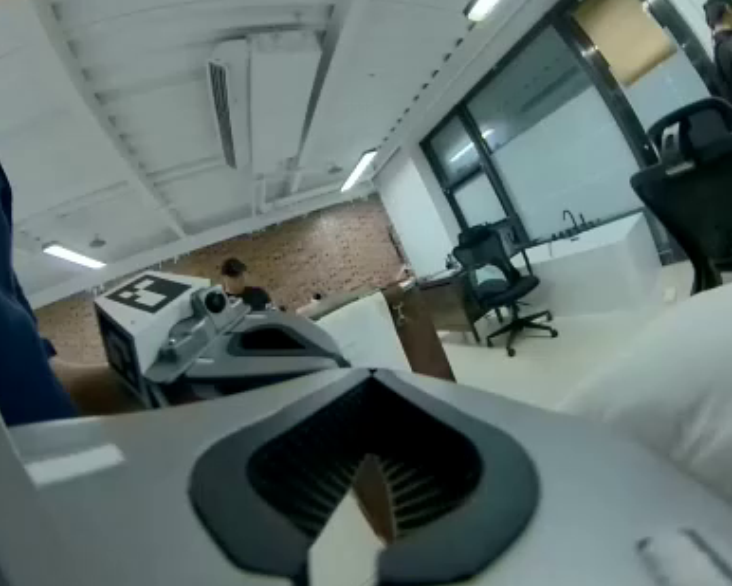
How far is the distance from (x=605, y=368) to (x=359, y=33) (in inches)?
116.39

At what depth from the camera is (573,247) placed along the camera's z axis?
2.147m

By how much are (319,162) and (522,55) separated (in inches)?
115.02

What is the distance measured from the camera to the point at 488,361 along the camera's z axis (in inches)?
92.09

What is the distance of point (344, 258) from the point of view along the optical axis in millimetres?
4691

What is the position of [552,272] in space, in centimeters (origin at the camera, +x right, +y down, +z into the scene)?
(162.0, -12.4, 222.8)

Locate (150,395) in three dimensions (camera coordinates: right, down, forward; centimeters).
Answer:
(-13.5, 7.1, 16.1)

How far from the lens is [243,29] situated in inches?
50.57

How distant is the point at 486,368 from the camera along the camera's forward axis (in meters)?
2.253

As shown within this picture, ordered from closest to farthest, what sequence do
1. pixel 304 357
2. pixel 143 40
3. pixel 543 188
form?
pixel 304 357 → pixel 143 40 → pixel 543 188

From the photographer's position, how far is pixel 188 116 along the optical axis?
6.138 feet

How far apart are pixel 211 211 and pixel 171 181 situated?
1.159 m

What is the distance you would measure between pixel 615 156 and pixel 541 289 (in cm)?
142.1

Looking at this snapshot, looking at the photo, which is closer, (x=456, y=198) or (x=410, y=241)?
(x=456, y=198)

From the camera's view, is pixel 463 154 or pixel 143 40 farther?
pixel 463 154

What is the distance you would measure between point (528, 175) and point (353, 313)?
3.088 meters

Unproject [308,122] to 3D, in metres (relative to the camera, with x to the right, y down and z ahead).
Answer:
(-0.587, -1.640, 2.438)

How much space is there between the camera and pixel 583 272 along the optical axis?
6.486 feet

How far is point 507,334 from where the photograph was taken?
2604 millimetres

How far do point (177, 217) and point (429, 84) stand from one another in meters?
3.716

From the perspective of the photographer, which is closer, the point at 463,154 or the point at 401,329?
the point at 401,329

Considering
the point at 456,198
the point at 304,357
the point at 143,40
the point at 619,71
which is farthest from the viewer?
the point at 456,198

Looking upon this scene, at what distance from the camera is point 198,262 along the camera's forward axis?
3.949 meters
